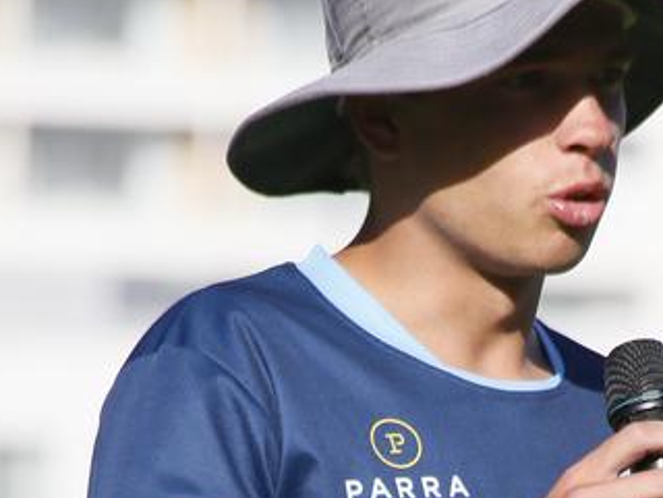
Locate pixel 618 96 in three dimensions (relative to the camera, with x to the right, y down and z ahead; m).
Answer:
(0.32, -0.17, 7.00)

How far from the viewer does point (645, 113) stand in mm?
7948

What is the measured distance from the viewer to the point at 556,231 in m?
6.85

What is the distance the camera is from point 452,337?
709 cm

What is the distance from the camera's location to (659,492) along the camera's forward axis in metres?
5.84

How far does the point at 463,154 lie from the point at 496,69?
0.90 feet

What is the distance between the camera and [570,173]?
268 inches

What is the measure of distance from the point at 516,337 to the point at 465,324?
0.15 m

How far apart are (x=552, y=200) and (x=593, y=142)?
8cm

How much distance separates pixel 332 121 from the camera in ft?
24.5

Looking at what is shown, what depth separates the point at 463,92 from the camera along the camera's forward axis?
6.92 meters

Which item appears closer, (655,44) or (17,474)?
(655,44)

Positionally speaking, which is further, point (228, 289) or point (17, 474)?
point (17, 474)

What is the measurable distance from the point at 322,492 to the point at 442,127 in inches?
23.4

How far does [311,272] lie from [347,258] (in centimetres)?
11

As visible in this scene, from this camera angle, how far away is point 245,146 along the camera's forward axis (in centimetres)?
751

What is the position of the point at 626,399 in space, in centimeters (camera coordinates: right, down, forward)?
(31, 16, 655)

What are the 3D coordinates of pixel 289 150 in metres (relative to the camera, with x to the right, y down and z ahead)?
(-0.05, -0.12, 7.57)

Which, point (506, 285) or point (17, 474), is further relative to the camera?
point (17, 474)

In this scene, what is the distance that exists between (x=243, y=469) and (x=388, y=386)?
429 millimetres

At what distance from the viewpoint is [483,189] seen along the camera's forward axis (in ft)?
22.7
